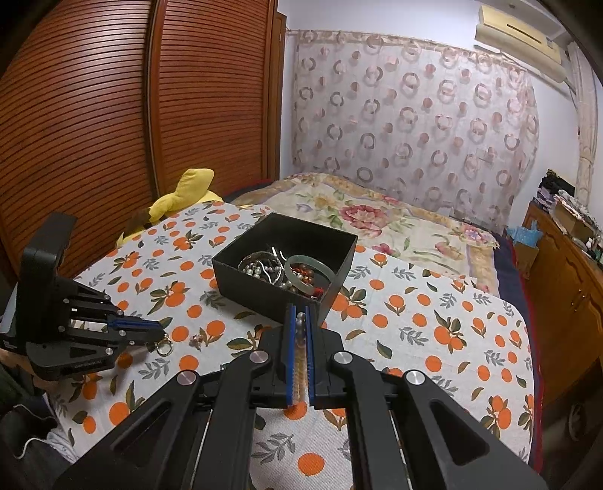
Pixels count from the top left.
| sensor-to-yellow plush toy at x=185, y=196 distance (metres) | 0.61 |
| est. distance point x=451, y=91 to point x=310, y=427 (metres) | 2.19 |
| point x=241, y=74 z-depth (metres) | 0.89 |
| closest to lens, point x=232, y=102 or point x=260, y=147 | point x=232, y=102 |
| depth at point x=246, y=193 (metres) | 1.15 |
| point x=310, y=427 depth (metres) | 0.15 |
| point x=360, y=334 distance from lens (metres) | 0.24 |
